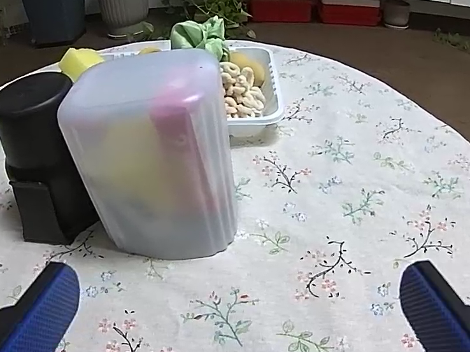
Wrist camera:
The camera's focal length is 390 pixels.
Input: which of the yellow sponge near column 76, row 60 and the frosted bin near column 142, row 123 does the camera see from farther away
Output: the yellow sponge
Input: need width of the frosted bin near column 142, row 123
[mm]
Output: 98 millimetres
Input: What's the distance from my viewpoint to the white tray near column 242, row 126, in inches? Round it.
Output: 15 inches
